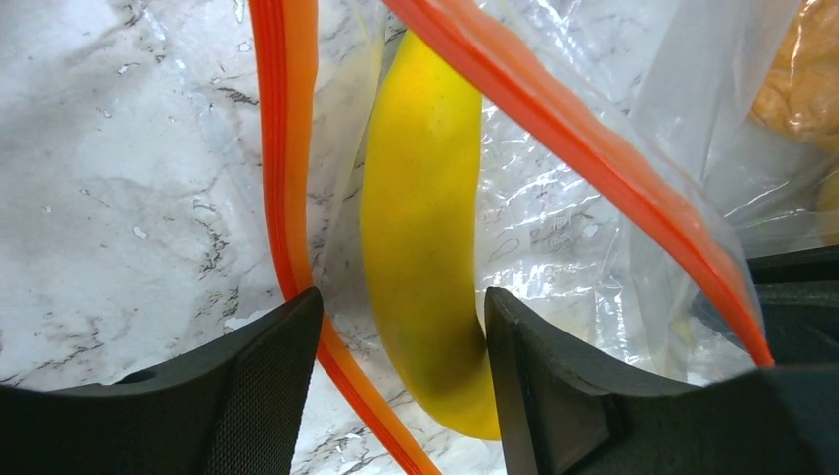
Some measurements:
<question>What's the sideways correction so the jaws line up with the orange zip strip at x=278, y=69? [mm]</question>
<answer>To be in line with the orange zip strip at x=278, y=69, the fingertips should slide 32 mm to the left.</answer>
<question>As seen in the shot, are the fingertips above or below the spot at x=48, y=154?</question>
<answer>In the shot, the fingertips are below the spot at x=48, y=154.</answer>
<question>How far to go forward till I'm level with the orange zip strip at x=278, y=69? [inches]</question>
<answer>Projected onto the approach axis, the distance from the fingertips to the orange zip strip at x=278, y=69 comes to 1.1 in.</answer>
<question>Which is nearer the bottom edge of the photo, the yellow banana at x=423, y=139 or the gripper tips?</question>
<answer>The gripper tips are nearer the bottom of the photo than the yellow banana at x=423, y=139.</answer>
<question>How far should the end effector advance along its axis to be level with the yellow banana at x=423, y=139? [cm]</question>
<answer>To be level with the yellow banana at x=423, y=139, the gripper must still advance 1.3 cm.</answer>
